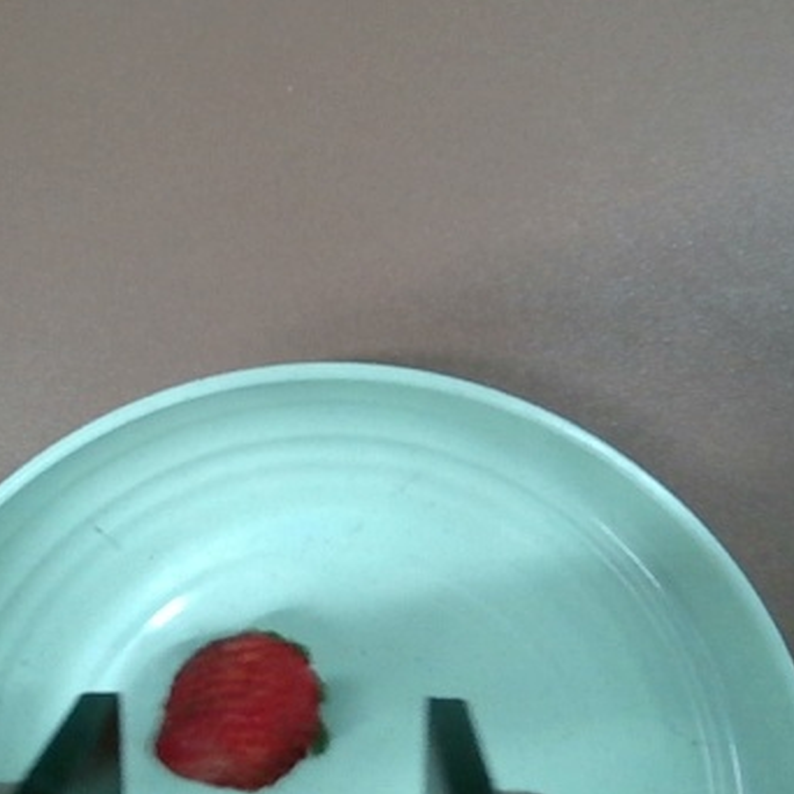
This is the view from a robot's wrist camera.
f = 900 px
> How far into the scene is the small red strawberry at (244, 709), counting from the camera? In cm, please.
The depth is 16.8 centimeters.
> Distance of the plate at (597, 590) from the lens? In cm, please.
19.1 centimeters from the camera.
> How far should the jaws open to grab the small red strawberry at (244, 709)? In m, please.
Roughly 0.031 meters.
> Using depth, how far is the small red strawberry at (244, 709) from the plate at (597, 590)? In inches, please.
About 3.1 inches apart.
